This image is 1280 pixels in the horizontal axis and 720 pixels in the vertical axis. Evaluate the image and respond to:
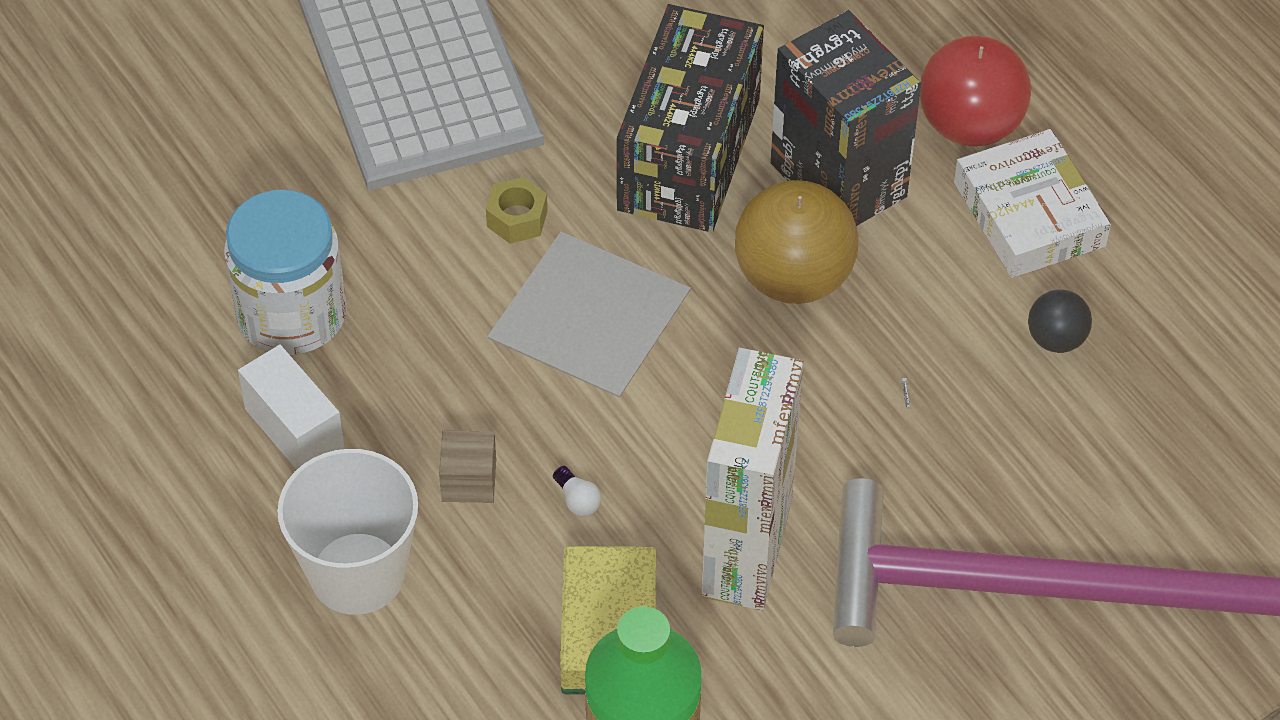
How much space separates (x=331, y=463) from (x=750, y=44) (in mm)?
437

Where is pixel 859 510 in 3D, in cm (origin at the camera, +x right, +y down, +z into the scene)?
(14.1, 9.7, 190.8)

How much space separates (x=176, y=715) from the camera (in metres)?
1.85

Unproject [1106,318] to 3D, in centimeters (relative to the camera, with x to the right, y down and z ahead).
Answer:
(31.9, -2.8, 202.9)

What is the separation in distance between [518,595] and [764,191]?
1.077 feet

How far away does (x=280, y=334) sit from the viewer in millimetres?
1982

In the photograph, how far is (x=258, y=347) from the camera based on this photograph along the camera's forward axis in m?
2.00

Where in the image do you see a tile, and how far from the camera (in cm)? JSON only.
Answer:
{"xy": [589, 314], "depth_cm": 202.7}

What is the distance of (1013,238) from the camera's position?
2.03 m

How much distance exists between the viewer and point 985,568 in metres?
1.89

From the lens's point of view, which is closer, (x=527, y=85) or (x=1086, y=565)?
(x=1086, y=565)

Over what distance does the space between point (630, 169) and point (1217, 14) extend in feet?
1.55

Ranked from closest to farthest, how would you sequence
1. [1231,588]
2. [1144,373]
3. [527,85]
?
[1231,588]
[1144,373]
[527,85]

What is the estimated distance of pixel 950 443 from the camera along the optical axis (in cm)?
197.0

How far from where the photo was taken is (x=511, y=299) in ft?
6.68

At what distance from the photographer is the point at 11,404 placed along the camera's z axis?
1.99m

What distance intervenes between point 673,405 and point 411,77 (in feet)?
1.08

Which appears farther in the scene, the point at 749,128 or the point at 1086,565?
the point at 749,128
